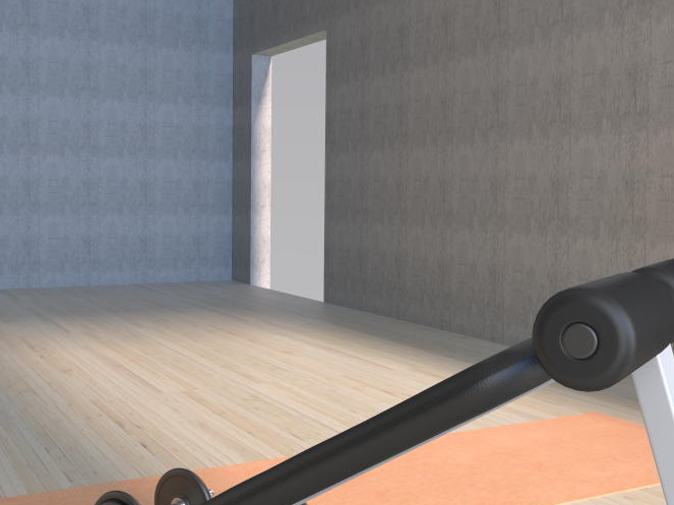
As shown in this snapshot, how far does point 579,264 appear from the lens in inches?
174

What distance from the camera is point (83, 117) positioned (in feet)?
25.6

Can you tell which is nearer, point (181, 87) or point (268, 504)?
point (268, 504)

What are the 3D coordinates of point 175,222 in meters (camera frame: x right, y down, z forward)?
(-1.47, -0.28, 8.24)

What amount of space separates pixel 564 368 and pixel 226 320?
5208 millimetres

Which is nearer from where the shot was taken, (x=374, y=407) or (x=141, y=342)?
(x=374, y=407)

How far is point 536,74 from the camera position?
468cm

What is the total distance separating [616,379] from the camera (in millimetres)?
683

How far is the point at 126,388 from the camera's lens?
149 inches

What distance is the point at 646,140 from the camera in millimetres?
4037

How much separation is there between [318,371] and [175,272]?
14.2 ft

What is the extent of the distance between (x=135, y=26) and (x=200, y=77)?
2.38ft

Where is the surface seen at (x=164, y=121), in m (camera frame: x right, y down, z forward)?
(-1.56, -1.18, 8.13)

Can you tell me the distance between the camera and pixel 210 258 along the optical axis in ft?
27.6

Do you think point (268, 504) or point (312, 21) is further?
point (312, 21)

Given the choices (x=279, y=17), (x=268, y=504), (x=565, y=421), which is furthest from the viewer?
(x=279, y=17)

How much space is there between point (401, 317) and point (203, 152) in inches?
127

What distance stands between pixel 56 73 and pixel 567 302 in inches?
298

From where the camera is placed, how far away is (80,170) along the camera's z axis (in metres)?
7.81

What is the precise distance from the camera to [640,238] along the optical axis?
161 inches

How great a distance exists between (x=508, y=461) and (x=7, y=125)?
19.6 feet

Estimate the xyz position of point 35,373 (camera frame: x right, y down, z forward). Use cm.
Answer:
(-136, 54, 408)

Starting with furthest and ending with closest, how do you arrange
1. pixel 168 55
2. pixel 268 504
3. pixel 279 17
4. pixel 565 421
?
pixel 168 55 > pixel 279 17 > pixel 565 421 > pixel 268 504
